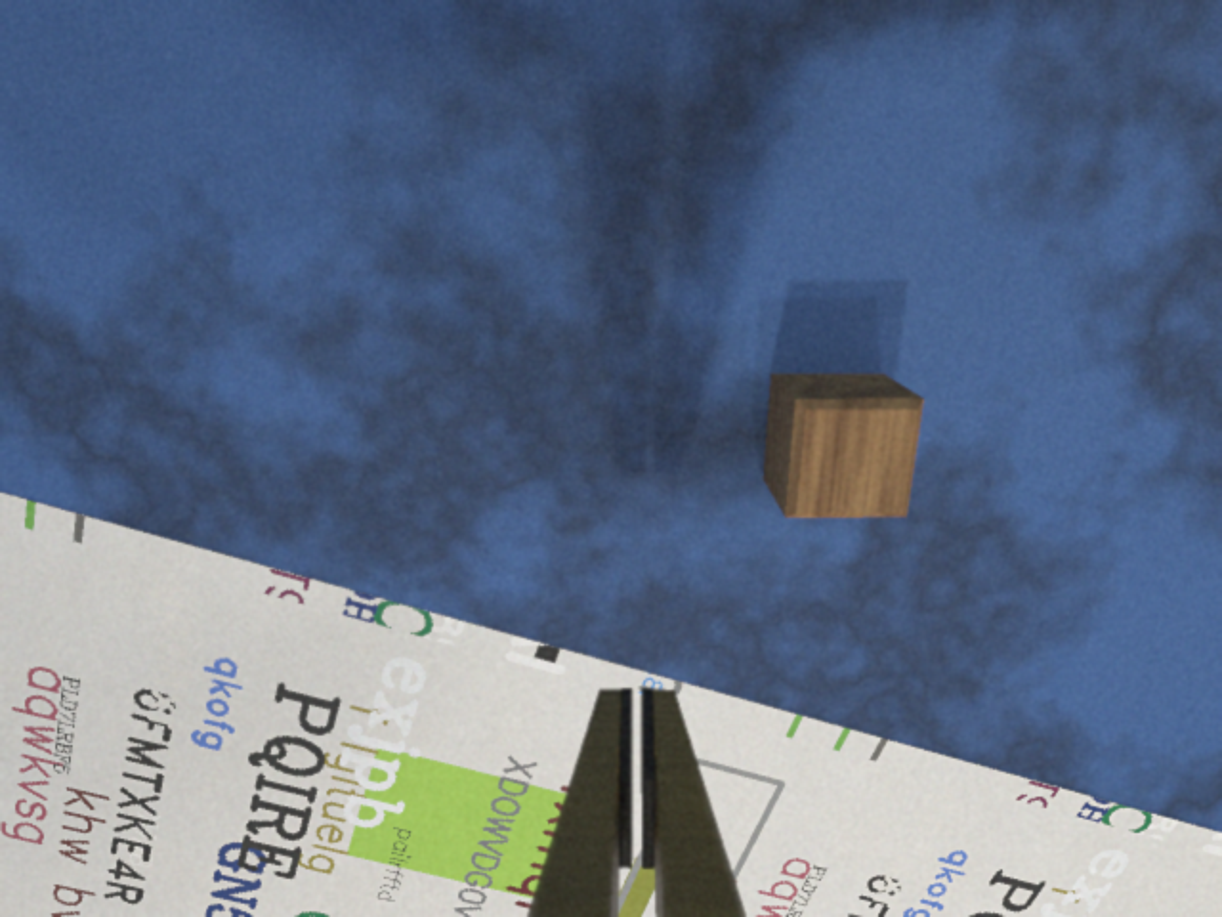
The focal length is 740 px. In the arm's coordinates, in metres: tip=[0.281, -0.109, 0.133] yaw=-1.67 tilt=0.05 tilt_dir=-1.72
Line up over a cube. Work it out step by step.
Cube: at (841, 446)
Where the gripper would land: (627, 592)
Gap right in the picture ≈ 0.027 m
Gap up in the picture ≈ 0.031 m
Picture right, in the arm's axes = (cos(yaw), sin(yaw)) = (cos(-1.67), sin(-1.67)) = (-0.099, -0.995)
Picture up, in the arm's axes = (-sin(yaw), cos(yaw)) = (0.995, -0.099)
Move = gap right × picture right + gap up × picture up = 0.027 × (-0.099, -0.995) + 0.031 × (0.995, -0.099) = (0.028, -0.030) m
Goal = tip + move = (0.281, -0.109) + (0.028, -0.030) = (0.309, -0.139) m
Length of the move = √(0.028² + (-0.030)²) = 0.041 m
Lined up before the move (within 0.02 m)? 0.041 ≥ 0.02, so no
